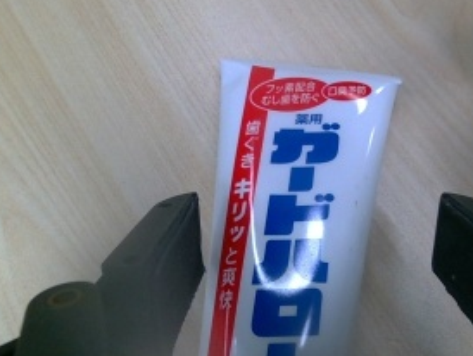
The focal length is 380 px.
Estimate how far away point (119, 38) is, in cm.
14.1
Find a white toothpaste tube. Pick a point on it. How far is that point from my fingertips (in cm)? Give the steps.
Where the fingertips would meet: at (313, 216), depth ≈ 11.2 cm
White toothpaste tube: at (306, 114), depth ≈ 11.8 cm
Forward = object depth − fingertip depth = 11.8 − 11.2 = 0.6 cm
Right of the fingertips ≈ -0.2 cm
Down from the fingertips ≈ -3.2 cm
Distance = √(forward² + right² + down²) = √(0.6² + (-0.2)² + (-3.2)²) = 3.3 cm
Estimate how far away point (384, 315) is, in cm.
13.0
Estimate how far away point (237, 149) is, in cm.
11.4
